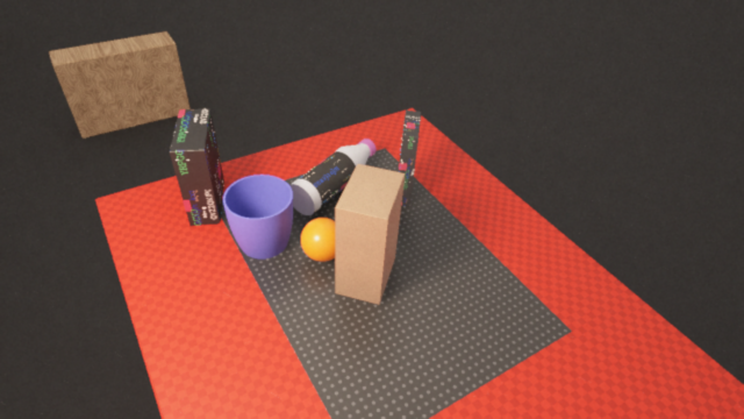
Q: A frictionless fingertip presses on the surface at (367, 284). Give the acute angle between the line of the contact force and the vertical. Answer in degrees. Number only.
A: 90
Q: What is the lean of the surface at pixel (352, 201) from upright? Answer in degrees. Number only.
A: 90
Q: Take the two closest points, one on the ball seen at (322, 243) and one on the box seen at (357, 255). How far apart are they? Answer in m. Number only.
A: 0.01
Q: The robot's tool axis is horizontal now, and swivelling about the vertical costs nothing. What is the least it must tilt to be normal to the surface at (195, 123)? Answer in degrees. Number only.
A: 90
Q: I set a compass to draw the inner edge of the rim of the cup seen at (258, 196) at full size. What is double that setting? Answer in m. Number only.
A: 0.08
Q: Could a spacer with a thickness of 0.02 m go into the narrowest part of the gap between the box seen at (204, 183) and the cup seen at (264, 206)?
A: Yes
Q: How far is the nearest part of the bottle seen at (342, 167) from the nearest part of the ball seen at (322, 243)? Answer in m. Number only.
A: 0.04
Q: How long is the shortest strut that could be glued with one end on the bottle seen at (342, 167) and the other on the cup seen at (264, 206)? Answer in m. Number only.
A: 0.03
